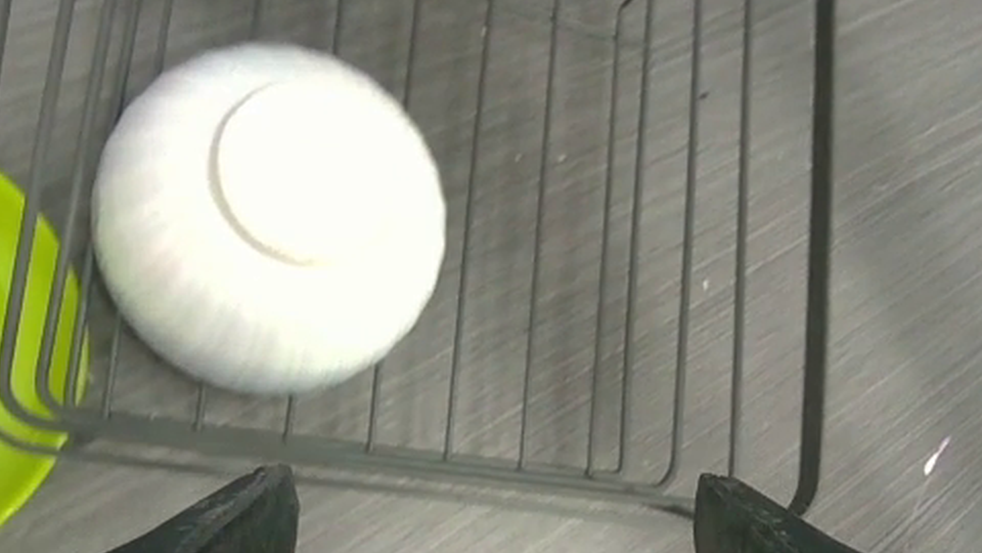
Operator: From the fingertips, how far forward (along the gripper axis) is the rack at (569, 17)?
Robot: The rack is 12.2 inches ahead.
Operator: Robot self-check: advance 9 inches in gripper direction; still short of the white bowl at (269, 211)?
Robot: no
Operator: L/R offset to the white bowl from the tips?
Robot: Best guess: 2.5 inches left.
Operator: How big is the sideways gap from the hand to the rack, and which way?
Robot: 1.3 inches right to line up with the rack.
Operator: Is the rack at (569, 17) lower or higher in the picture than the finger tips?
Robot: The rack at (569, 17) is higher in the picture.
